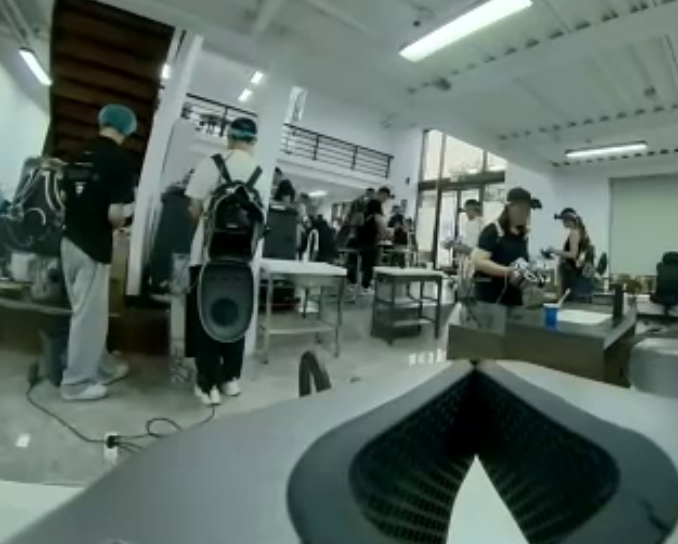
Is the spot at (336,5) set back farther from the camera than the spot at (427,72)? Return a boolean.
false

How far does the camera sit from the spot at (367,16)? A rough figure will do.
7 ft

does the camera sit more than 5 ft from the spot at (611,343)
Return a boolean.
false

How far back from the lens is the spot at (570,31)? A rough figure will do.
5 ft

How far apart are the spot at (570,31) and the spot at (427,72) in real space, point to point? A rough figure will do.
5 ft

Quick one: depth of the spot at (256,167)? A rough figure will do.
7 ft

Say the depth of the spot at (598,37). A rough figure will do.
5 ft

